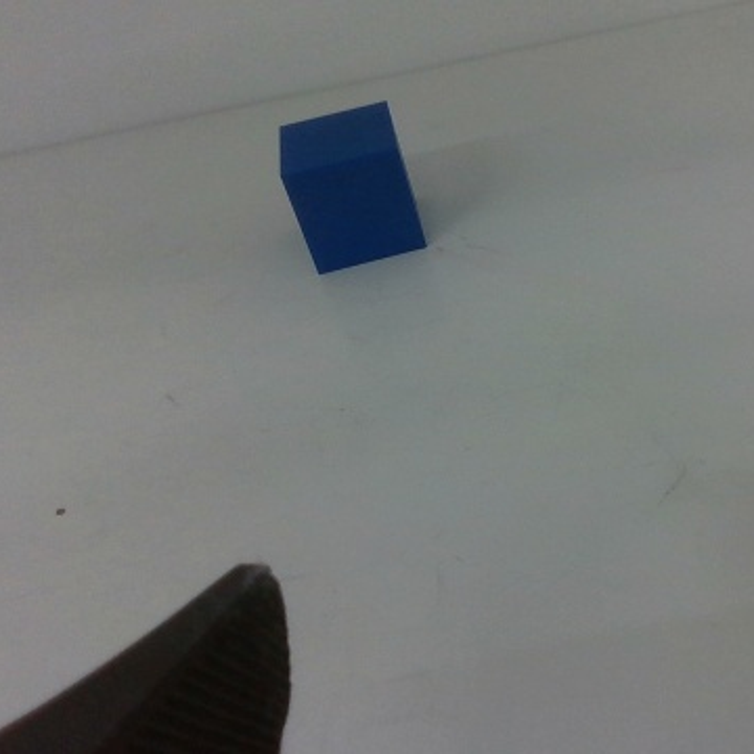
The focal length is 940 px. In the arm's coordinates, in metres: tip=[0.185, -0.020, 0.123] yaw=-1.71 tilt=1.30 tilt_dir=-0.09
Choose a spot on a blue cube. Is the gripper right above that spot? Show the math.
Blue cube: at (352, 185)
Spot straight below the gripper: below the picture
Error right in the picture: about -0.092 m
Error up in the picture: about 0.304 m
Picture right, in the arm's axes = (cos(yaw), sin(yaw)) = (cos(-1.71), sin(-1.71)) = (-0.139, -0.990)
Picture up, in the arm's axes = (-sin(yaw), cos(yaw)) = (0.990, -0.139)
Move = error right * picture right + error up * picture up = -0.092 * (-0.139, -0.990) + 0.304 * (0.990, -0.139) = (0.314, 0.049) m
New position = tip + move = (0.185, -0.020) + (0.314, 0.049) = (0.499, 0.029) m
Length of the move = sqrt(0.314^2 + 0.049^2) = 0.318 m
Lined up (within 0.02 m)? 0.318 >= 0.02, so no
